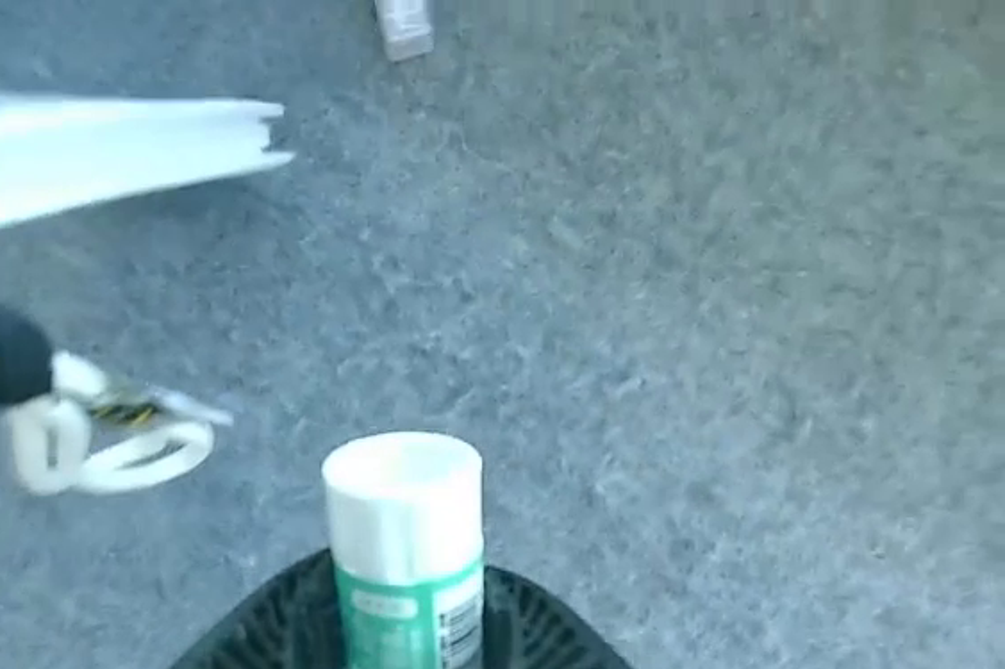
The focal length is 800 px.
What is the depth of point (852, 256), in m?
0.287
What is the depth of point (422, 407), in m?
0.286
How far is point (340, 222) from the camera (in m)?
0.289
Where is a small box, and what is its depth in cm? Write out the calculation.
Pixel: (402, 27)
Edge pixels: (381, 31), (432, 31)
Size in pixels = 432 − 381 = 51 px
Actual size ≈ 1.8 cm
Depth = focal length × actual size / size in pixels = 800 × 1.8 / 51 = 28.2 cm
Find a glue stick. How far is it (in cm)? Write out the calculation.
Pixel: (407, 625)
Edge pixels: (345, 646), (482, 642)
Size in pixels = √((482 − 345)² + (646 − 642)²) = 137 px
Actual size ≈ 2.0 cm
Depth = focal length × actual size / size in pixels = 800 × 2.0 / 137 = 11.7 cm
